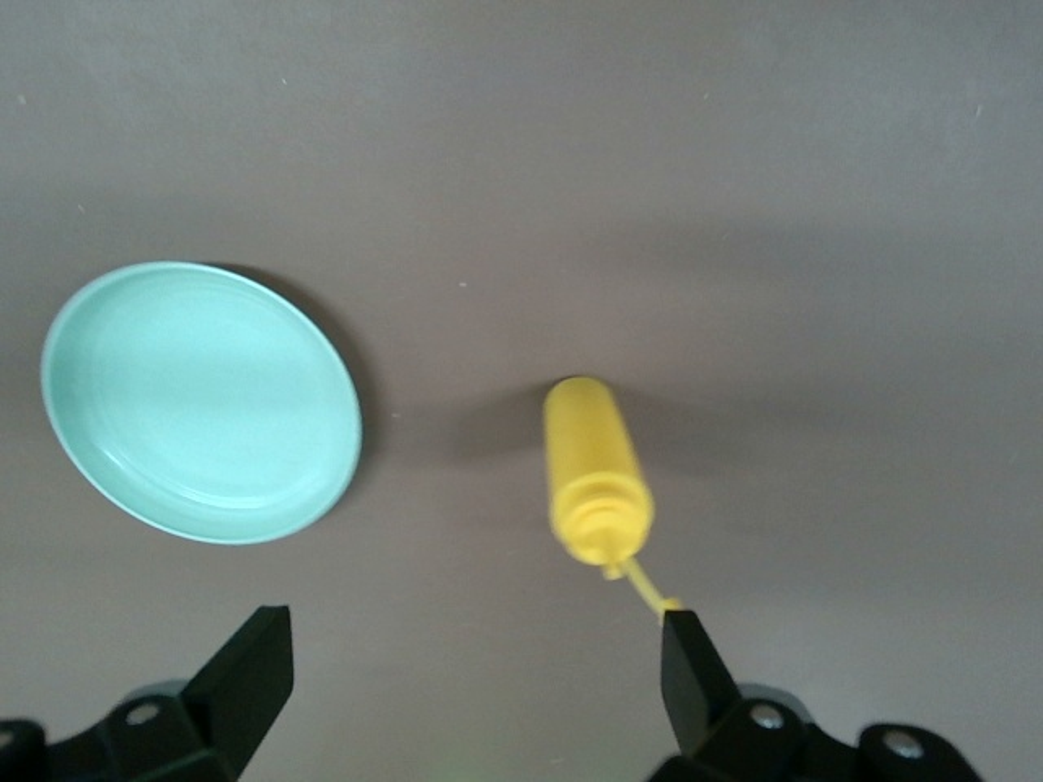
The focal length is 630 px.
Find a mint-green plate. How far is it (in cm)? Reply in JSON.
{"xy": [201, 399], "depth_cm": 42.2}
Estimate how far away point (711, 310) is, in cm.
40.2
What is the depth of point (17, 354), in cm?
41.4
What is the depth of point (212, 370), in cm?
41.3
